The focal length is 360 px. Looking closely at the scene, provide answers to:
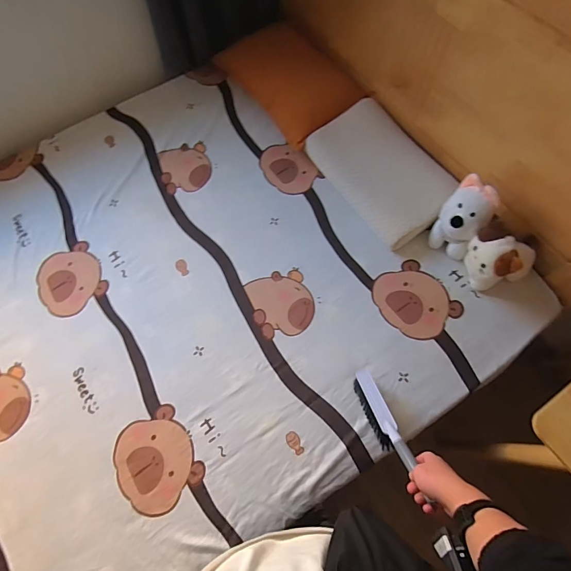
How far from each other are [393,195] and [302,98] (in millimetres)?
479

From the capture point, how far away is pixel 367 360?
0.957 meters

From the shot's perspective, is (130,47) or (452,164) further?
(130,47)

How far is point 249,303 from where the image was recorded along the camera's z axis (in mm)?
1038

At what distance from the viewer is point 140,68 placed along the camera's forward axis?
1.268 m

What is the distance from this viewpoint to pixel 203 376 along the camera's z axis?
962 mm

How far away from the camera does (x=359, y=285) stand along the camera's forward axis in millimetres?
1033

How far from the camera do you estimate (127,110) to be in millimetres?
1292

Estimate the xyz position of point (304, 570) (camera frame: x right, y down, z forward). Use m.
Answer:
(0.020, 0.306, 0.389)

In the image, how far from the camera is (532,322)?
94.8 centimetres

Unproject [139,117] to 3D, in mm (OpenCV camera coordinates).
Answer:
(-514, -592, 1278)

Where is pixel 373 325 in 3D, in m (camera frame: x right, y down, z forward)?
(0.240, 0.110, 0.987)

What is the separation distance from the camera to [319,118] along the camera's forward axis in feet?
3.869

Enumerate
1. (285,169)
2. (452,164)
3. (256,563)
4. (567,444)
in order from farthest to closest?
(285,169) → (452,164) → (567,444) → (256,563)

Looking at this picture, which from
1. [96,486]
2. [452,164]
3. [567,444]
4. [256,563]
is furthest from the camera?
[452,164]

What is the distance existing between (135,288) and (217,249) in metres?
0.266

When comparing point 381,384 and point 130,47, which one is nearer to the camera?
point 381,384

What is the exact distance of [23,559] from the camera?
79.2 centimetres

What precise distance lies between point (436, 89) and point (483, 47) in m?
0.159

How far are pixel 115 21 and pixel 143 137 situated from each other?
14.11 inches

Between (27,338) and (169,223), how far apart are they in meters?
0.507

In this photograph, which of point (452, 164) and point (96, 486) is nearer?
point (96, 486)

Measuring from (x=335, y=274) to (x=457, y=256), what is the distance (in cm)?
34.4
